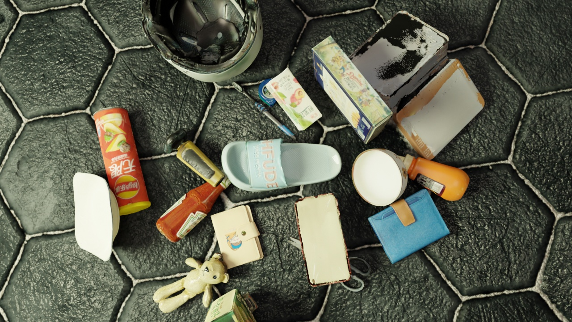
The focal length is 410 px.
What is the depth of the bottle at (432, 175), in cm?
82.2
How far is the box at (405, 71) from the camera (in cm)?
82.7
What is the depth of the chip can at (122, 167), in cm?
84.8
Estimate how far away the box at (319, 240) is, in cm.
79.4
